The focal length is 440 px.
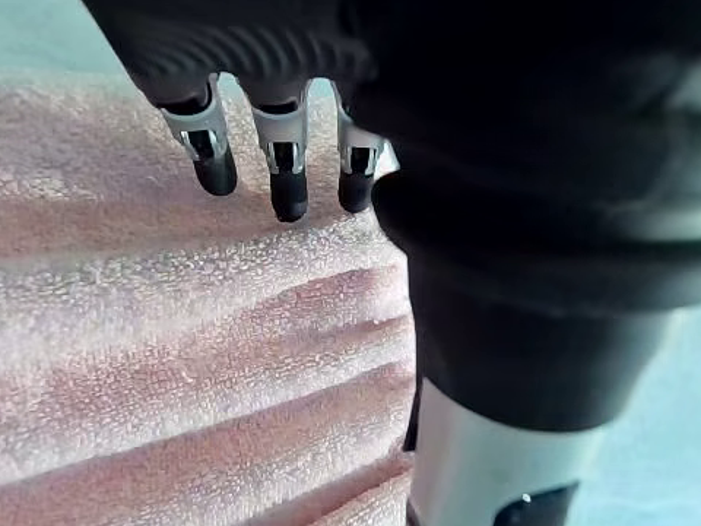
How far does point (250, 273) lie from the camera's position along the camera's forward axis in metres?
0.175

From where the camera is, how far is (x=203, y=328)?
0.555ft

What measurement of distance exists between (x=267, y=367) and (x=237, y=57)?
0.405 ft

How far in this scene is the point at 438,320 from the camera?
0.228ft

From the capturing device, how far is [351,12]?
0.061m

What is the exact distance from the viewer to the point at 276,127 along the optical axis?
136 mm

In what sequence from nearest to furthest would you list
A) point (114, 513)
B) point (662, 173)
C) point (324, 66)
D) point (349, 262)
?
1. point (662, 173)
2. point (324, 66)
3. point (114, 513)
4. point (349, 262)

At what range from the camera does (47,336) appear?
0.148 metres

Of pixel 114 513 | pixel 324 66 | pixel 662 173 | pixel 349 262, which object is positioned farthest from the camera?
pixel 349 262

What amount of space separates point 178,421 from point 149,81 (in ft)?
0.379

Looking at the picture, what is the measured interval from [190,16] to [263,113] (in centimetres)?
6.1

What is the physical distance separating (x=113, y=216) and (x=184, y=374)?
0.065 meters

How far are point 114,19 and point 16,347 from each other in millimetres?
121

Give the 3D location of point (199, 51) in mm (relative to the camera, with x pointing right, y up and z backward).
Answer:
(-27, 38, -79)

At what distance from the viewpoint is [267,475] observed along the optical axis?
6.52 inches

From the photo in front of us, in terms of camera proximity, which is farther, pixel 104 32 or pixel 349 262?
pixel 349 262

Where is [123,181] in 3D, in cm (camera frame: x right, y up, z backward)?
(-8.7, 3.1, -16.9)

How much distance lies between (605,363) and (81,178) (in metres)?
0.176

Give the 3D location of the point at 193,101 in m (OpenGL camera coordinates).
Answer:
(-0.043, 0.044, -0.121)

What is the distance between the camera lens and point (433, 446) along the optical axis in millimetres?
80

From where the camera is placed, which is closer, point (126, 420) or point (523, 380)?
point (523, 380)

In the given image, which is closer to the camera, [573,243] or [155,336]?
[573,243]

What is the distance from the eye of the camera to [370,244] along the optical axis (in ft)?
0.625
